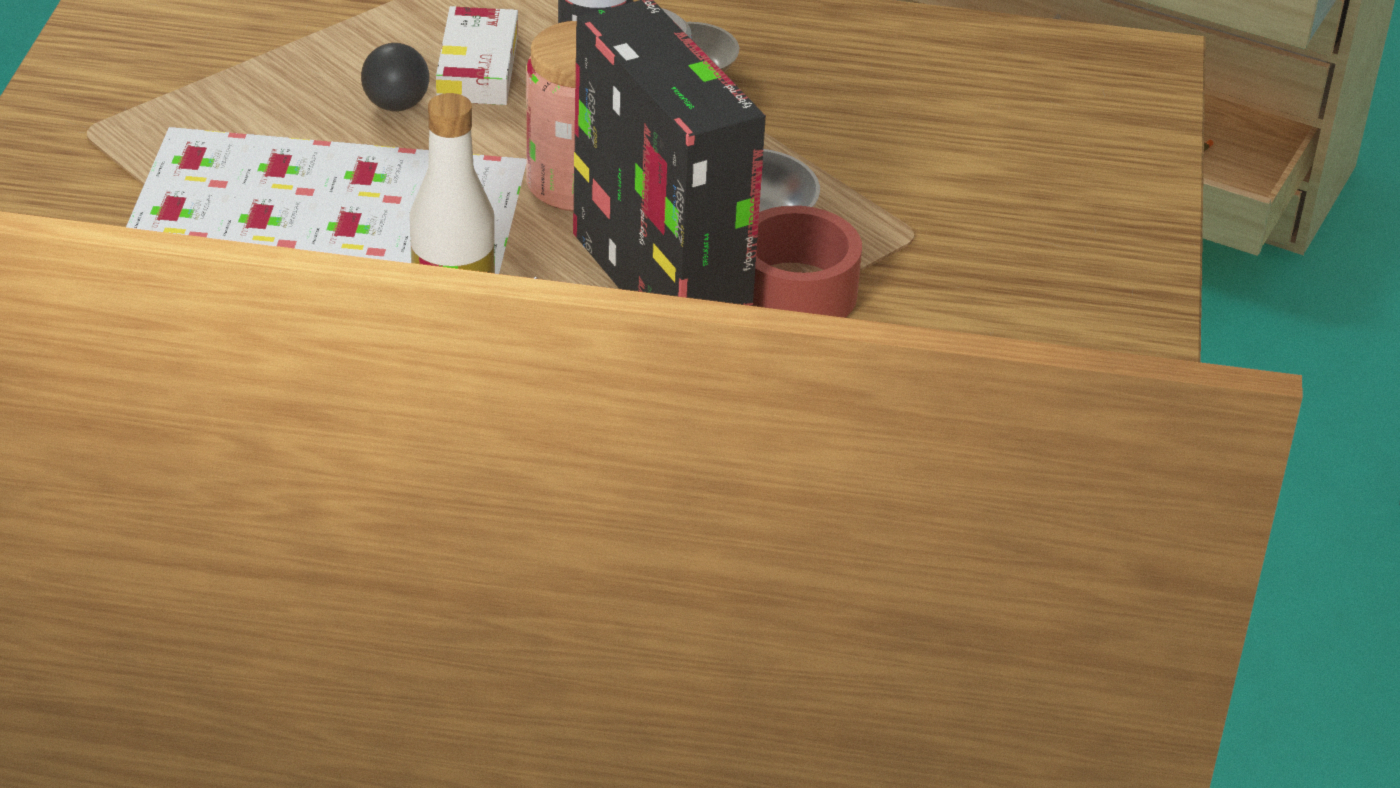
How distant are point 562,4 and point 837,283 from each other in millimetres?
391

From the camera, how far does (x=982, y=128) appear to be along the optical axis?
231.7 cm

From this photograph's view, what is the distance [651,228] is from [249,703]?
1.521 ft

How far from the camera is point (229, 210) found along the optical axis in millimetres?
2178

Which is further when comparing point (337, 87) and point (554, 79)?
point (337, 87)

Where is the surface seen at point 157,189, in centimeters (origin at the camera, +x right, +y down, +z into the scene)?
(-43.3, -16.3, 219.5)

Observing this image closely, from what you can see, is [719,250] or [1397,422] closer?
[719,250]

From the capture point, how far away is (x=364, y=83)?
2.269 m

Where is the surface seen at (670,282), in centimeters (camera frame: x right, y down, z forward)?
(-2.2, -8.2, 202.9)

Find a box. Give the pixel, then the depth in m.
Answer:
(664, 159), 1.976 m

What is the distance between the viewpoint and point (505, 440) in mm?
1660

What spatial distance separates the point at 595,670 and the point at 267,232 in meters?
0.561

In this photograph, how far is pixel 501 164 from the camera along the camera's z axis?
88.26 inches

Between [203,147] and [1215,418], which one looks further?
[203,147]

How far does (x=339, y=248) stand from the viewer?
2.146 metres

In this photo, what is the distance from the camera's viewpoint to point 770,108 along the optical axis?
232.7 centimetres

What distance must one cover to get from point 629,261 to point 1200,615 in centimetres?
60.0

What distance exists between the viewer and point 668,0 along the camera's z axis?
2452 mm
